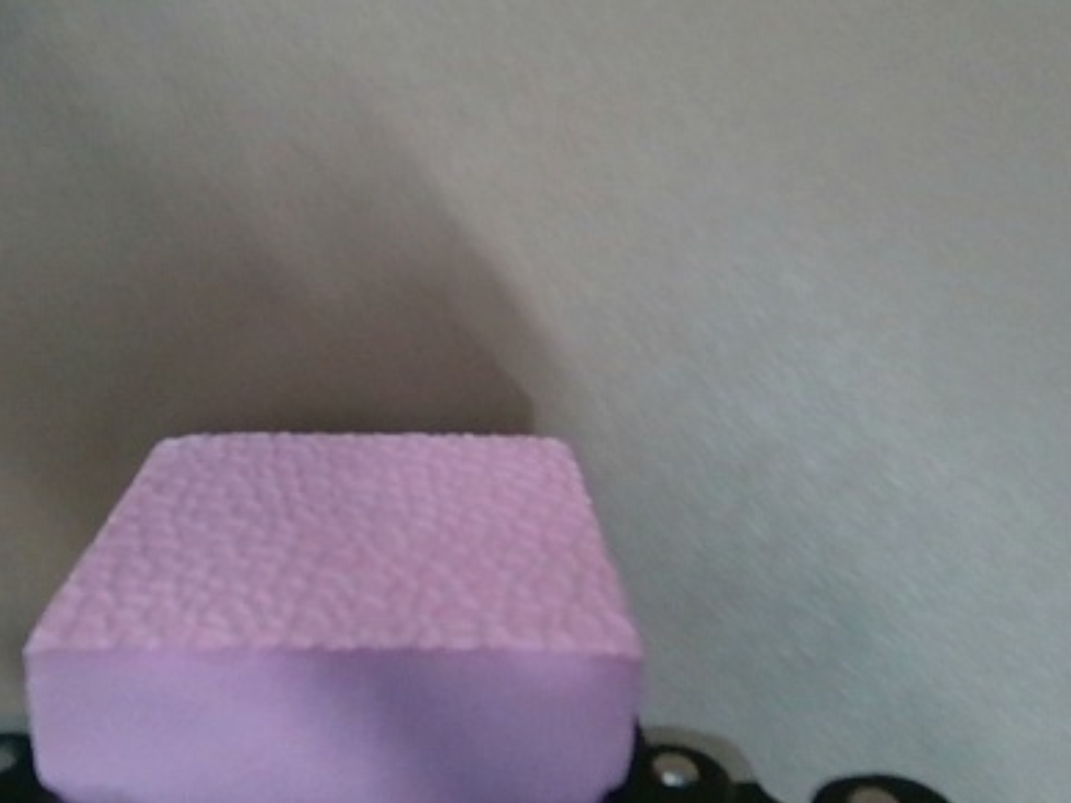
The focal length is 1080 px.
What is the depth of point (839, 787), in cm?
11.1
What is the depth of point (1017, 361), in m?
0.167
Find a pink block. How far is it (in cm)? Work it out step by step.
Position in the image: (336, 663)
Edges: (29, 690), (637, 690)
Apparent size = 637 - 29 = 608 px
True size ≈ 5.9 cm
Depth = focal length * true size / apparent size = 1080 * 5.9 / 608 = 10.5 cm
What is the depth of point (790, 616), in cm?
17.5
